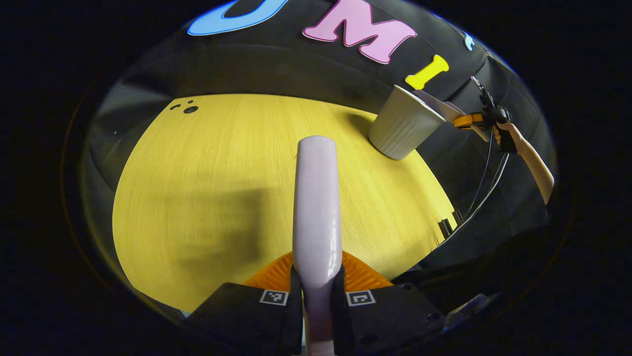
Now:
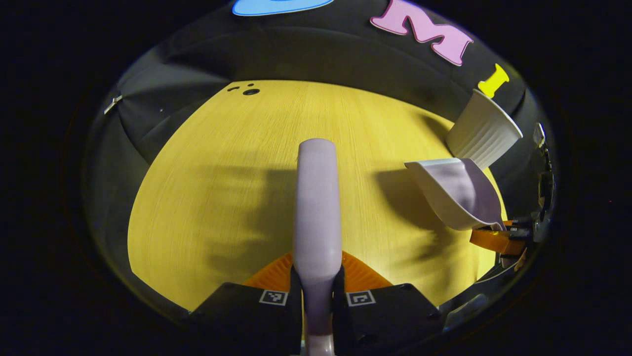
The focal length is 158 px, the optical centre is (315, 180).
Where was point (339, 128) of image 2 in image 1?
[265, 138]
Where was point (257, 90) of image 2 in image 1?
[196, 107]
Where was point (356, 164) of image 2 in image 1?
[280, 167]
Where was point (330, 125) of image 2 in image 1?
[257, 136]
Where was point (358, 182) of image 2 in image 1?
[283, 181]
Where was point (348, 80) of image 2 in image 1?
[277, 89]
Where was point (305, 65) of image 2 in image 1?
[238, 79]
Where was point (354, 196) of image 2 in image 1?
[280, 192]
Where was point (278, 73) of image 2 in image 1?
[214, 88]
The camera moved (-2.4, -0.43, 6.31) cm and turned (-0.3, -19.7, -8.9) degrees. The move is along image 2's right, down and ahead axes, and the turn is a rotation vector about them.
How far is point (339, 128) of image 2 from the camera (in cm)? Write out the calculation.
Same point in image 1: (265, 138)
Lens distortion: too large to triangulate
Depth by eye ~ 30.0 cm
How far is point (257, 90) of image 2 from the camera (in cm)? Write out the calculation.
Same point in image 1: (196, 107)
Lens distortion: too large to triangulate
Depth by eye ~ 38.8 cm
